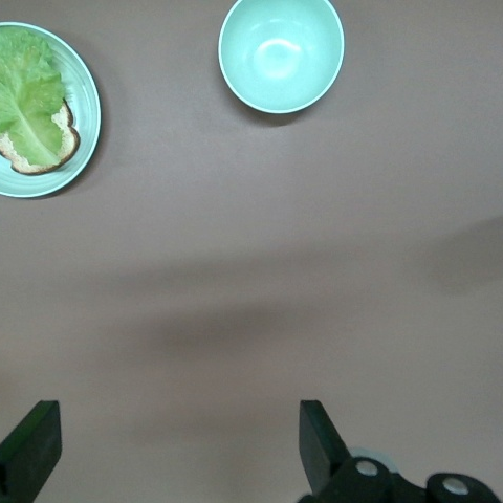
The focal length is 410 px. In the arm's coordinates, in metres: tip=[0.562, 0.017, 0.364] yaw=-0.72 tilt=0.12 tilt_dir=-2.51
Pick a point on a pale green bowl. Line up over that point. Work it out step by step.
Pale green bowl: at (281, 46)
Spot straight below the gripper: (205, 246)
Error right in the image ≈ 0.093 m
Error up in the image ≈ 0.237 m
Image right, in the arm's axes = (cos(yaw), sin(yaw)) = (cos(-0.72), sin(-0.72)) = (0.752, -0.659)
Image up, in the arm's axes = (-sin(yaw), cos(yaw)) = (0.659, 0.752)
Move = error right · image right + error up · image up = 0.093 · (0.752, -0.659) + 0.237 · (0.659, 0.752) = (0.226, 0.117) m
New position = tip + move = (0.562, 0.017) + (0.226, 0.117) = (0.788, 0.134) m
Distance to move = √(0.226² + 0.117²) = 0.254 m
Lined up before moving (within 0.02 m)? 0.254 ≥ 0.02, so no
